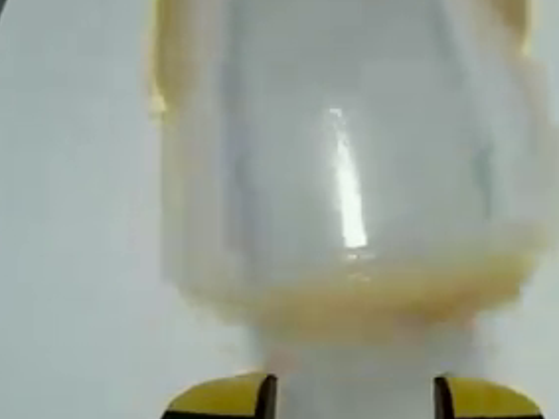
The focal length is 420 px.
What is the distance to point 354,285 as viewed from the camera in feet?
0.526

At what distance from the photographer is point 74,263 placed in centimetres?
18.8

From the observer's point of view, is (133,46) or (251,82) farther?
(133,46)

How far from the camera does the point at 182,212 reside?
0.183 meters

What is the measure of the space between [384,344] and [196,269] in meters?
0.083

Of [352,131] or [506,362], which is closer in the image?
[506,362]

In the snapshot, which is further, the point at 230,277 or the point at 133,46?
the point at 133,46

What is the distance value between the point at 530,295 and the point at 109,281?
0.600ft

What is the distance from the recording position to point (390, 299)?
156 millimetres

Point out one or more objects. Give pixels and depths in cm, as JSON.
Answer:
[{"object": "container", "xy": [340, 70], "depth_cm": 18.6}]

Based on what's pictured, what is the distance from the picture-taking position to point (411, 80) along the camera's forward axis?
0.583ft

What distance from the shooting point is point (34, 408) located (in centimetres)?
17.4

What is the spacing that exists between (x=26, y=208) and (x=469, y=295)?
0.224 m

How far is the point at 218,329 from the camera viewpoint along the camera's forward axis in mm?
167

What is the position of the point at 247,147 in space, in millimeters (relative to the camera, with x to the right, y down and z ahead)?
(-14, -27, 184)

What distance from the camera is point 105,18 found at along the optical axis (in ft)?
0.746

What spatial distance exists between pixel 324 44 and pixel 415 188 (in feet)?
0.275

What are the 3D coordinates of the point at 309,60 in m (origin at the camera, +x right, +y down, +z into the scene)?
(0.013, -0.071, 0.190)
